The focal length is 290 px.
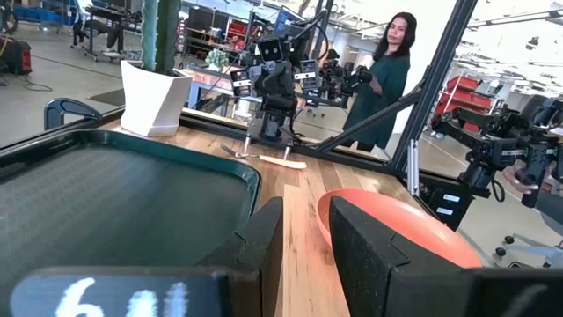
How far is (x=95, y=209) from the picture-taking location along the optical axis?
363mm

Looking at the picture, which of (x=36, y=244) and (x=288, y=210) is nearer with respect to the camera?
(x=36, y=244)

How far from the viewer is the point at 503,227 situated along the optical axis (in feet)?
8.233

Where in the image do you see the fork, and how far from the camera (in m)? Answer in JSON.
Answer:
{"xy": [263, 158], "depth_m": 0.665}

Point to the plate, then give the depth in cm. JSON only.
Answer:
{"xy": [413, 230], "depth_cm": 48.0}

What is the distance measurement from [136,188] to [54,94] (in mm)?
3329

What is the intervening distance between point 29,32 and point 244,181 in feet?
22.587

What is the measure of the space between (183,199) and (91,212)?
12.0cm

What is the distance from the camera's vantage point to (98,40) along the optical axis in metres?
4.569

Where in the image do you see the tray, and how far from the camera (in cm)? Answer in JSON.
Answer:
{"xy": [115, 198], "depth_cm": 39.4}

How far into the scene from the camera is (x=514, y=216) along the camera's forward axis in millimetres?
2813

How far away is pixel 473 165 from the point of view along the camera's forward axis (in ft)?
2.559

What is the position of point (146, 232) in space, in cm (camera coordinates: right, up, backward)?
(-16.7, -8.8, -34.7)

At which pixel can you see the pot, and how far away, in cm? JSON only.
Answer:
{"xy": [155, 84], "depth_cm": 58.0}

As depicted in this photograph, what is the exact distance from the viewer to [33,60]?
3.910m

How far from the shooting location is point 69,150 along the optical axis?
18.89 inches

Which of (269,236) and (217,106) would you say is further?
(217,106)

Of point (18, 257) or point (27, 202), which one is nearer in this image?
point (18, 257)

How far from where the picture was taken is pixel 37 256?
277 mm

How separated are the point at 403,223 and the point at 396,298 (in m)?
0.481

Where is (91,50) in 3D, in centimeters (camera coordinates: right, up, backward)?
(-312.1, 179.0, -457.2)
